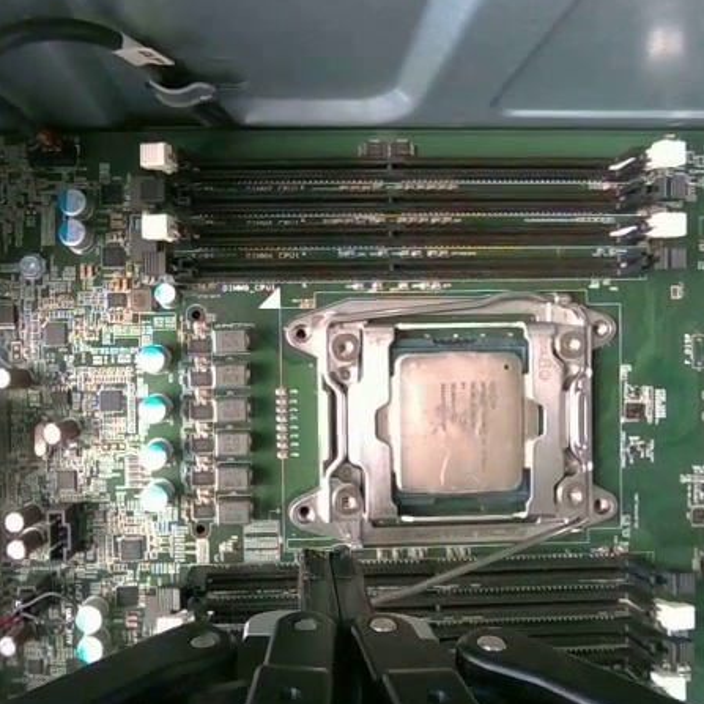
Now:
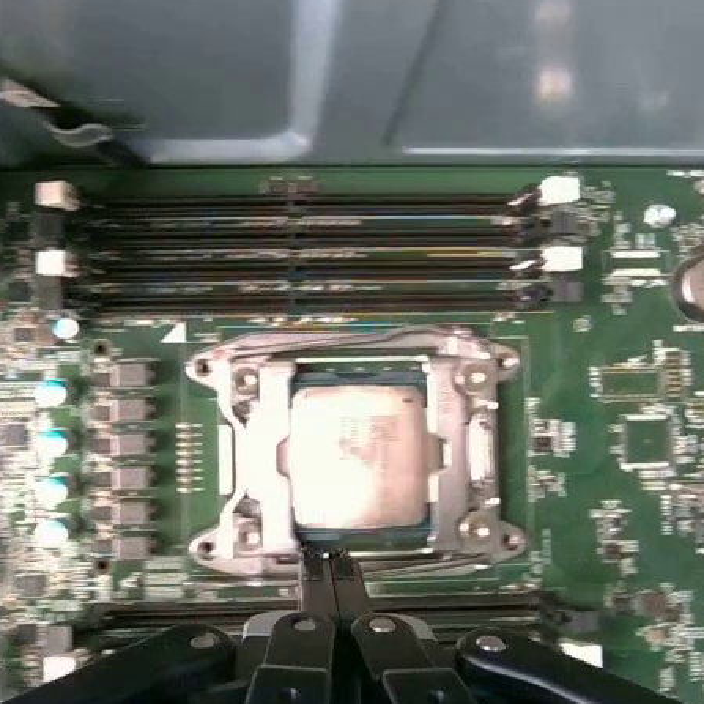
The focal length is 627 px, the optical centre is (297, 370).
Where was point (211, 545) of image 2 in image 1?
[309, 509]
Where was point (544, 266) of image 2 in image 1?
[649, 233]
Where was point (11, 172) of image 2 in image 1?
[100, 133]
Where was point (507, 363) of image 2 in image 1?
[601, 330]
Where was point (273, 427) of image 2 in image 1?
[372, 393]
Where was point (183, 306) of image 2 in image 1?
[279, 271]
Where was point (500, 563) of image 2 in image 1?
[591, 526]
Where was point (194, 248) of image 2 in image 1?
[290, 212]
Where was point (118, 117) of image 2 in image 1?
[220, 75]
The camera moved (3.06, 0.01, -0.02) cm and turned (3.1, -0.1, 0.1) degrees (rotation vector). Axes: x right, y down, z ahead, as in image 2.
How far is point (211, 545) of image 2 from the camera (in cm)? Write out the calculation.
Match in image 1: (309, 509)
Lens distortion: small
Without the rotation = (309, 509) rotated by (-3.1, 0.1, -0.1) degrees = (311, 545)
Shift in x = 311 - 211 = 100 px
Pixels from centre = 311 - 297 = 14 px
Depth = (focal length * move right - pixels from centre * move ahead) / shift = (627 * 3.06 - 14 * (-0.02)) / 100 = (1918.62 - (-0.28)) / 100 = 1918.9 / 100 = 19.2 cm
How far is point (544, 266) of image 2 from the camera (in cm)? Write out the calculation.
Match in image 1: (649, 233)
Lens distortion: small
Without the rotation = (649, 233) rotated by (-3.1, 0.1, -0.1) degrees = (647, 267)
Shift in x = 647 - 544 = 103 px
Pixels from centre = 647 - 297 = 350 px
Depth = (focal length * move right - pixels from centre * move ahead) / shift = (627 * 3.06 - 350 * (-0.02)) / 103 = (1918.62 - (-7)) / 103 = 1925.62 / 103 = 18.7 cm
